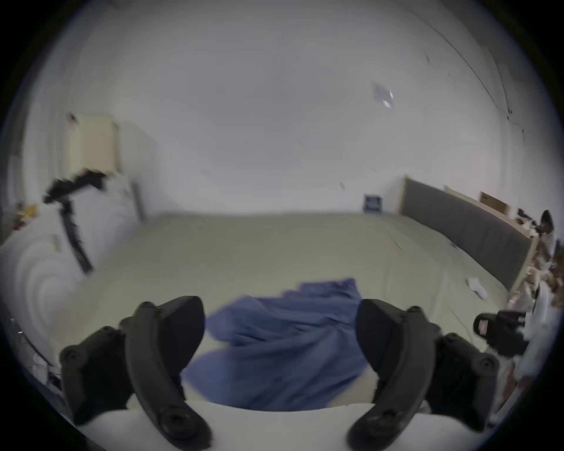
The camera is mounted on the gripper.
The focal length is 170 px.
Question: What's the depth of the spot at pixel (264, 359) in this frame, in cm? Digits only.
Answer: 28.8

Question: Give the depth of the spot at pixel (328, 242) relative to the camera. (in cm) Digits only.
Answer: 78.9

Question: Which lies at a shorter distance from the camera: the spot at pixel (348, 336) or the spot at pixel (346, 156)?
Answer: spot at pixel (348, 336)

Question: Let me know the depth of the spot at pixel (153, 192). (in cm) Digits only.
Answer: 102.5

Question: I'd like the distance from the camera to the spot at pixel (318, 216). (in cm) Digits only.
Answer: 113.5

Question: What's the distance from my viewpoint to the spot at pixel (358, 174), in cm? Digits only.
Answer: 116.0

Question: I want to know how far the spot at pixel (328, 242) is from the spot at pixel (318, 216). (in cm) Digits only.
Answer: 37.8

